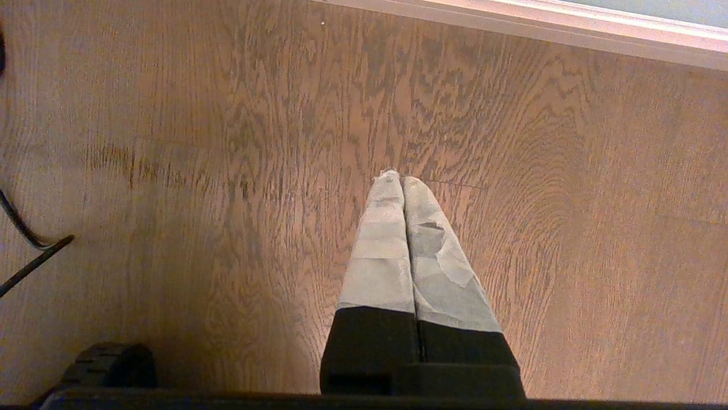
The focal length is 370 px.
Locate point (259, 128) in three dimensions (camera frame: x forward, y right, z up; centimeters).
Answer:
(50.9, -14.7, 10.6)

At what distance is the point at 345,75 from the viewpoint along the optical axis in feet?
1.65

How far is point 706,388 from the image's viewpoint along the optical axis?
58.4cm

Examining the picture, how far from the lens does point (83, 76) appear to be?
0.49 m

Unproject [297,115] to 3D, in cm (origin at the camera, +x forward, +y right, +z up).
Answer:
(50.8, -9.4, 12.4)

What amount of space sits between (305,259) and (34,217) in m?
0.39

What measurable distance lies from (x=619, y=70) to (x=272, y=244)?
1.810 ft

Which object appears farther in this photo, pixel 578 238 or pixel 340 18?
pixel 578 238

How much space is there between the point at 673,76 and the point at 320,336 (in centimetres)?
63.5

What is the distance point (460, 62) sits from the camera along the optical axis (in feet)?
1.66

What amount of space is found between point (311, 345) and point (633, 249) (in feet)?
1.67

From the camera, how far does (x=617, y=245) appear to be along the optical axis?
0.55m

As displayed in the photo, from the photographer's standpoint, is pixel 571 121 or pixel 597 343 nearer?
pixel 571 121

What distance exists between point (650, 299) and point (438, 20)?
0.53 meters

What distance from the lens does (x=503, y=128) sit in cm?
51.8

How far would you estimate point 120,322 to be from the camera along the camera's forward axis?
1.777ft

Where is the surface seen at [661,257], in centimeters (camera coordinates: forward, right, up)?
(55.2, 45.3, -8.1)

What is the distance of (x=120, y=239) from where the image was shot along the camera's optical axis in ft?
1.72

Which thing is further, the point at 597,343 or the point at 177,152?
the point at 597,343

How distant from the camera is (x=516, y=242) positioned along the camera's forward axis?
1.778 feet

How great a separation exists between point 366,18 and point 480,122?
0.694ft
